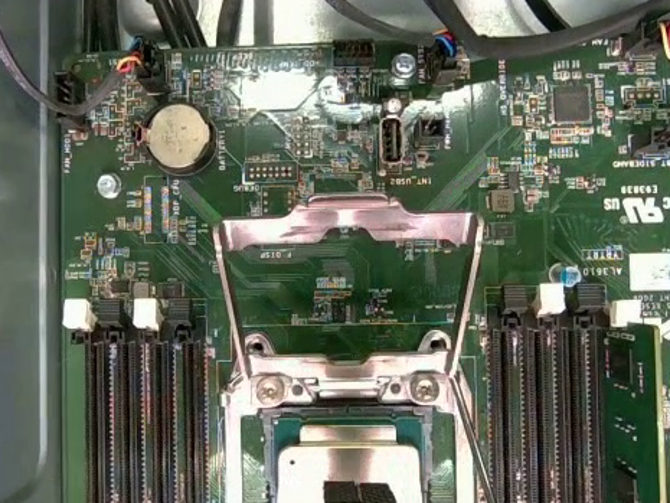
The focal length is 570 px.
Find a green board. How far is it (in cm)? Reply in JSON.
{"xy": [350, 294], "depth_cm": 17.8}
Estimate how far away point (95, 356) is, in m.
0.177
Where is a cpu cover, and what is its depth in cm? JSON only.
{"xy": [343, 218], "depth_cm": 17.0}
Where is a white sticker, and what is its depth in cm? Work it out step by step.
Pixel: (650, 273)
Edge pixels: (651, 252), (651, 291)
Size in the image = 291 - 252 = 39 px
Real size ≈ 1.2 cm
Depth = focal length × real size / size in the image = 570 × 1.2 / 39 = 17.5 cm
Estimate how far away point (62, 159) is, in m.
0.183
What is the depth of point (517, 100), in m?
0.178
